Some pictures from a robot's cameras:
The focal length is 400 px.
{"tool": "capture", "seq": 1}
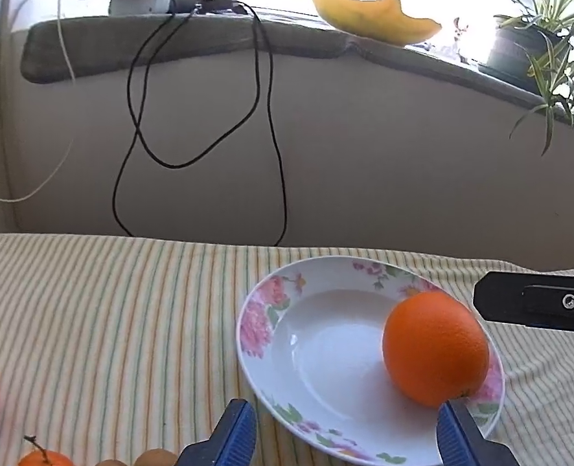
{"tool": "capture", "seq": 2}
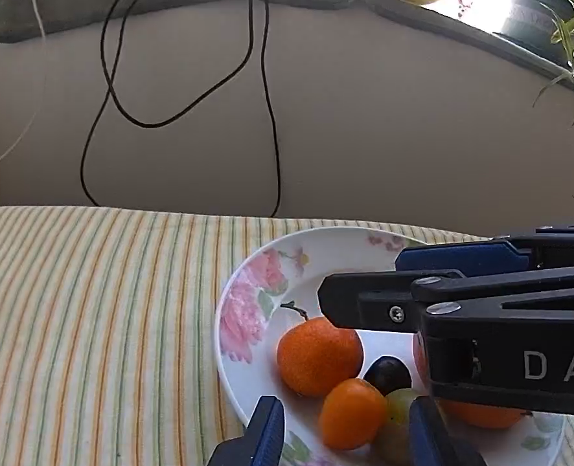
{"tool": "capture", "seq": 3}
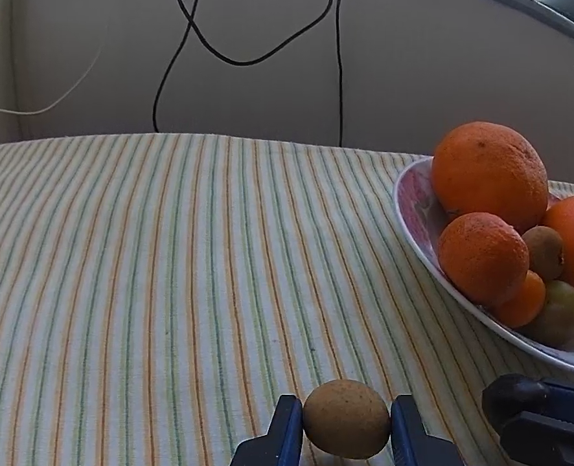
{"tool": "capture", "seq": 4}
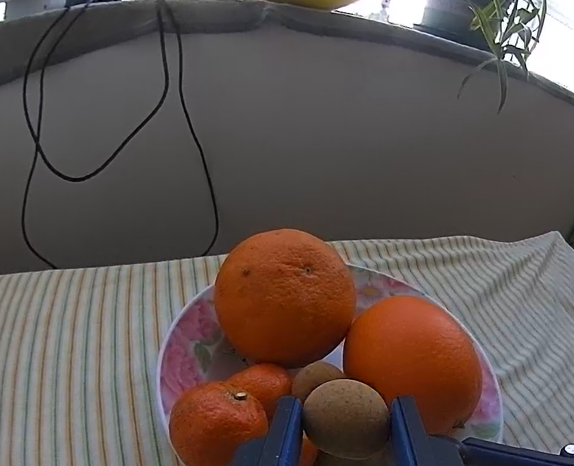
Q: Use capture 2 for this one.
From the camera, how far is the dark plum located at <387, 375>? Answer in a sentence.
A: The dark plum located at <387, 375> appears at a camera distance of 0.160 metres.
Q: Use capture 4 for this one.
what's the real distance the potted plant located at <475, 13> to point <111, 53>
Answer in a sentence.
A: The distance from the potted plant located at <475, 13> to point <111, 53> is 0.391 metres.
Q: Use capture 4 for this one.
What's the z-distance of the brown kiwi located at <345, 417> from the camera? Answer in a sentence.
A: The camera sees the brown kiwi located at <345, 417> at a depth of 0.102 metres.
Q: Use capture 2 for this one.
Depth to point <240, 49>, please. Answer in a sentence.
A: Point <240, 49> has a depth from the camera of 0.392 metres.
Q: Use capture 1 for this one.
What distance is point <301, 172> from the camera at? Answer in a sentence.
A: The photo places point <301, 172> at a depth of 0.533 metres.
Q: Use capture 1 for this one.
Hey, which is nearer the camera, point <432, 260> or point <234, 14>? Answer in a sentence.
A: Of point <432, 260> and point <234, 14>, nearest the camera position is point <432, 260>.
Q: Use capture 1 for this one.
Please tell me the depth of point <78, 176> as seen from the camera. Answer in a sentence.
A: Relative to the camera, point <78, 176> sits at a depth of 0.494 metres.
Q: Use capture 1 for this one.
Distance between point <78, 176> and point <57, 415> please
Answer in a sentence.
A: Going straight from point <78, 176> to point <57, 415> covers 0.386 metres.
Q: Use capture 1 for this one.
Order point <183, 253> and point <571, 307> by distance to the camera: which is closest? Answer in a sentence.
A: When point <183, 253> and point <571, 307> are compared by distance to the camera, the closer is point <571, 307>.
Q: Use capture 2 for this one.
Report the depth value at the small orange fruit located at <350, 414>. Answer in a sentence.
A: Seen from the camera, the small orange fruit located at <350, 414> lies at a depth of 0.131 metres.
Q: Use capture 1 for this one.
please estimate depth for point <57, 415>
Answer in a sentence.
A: From the look of it, point <57, 415> is 0.190 metres from the camera.
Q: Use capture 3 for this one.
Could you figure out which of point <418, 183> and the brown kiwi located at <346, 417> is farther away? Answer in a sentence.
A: When point <418, 183> and the brown kiwi located at <346, 417> are compared by camera distance, the farther is point <418, 183>.
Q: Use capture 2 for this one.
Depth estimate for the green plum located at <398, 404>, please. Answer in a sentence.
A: The z-distance from the camera to the green plum located at <398, 404> is 0.139 metres.
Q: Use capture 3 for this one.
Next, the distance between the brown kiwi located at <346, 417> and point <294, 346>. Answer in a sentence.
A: The direct distance between the brown kiwi located at <346, 417> and point <294, 346> works out to 0.055 metres.
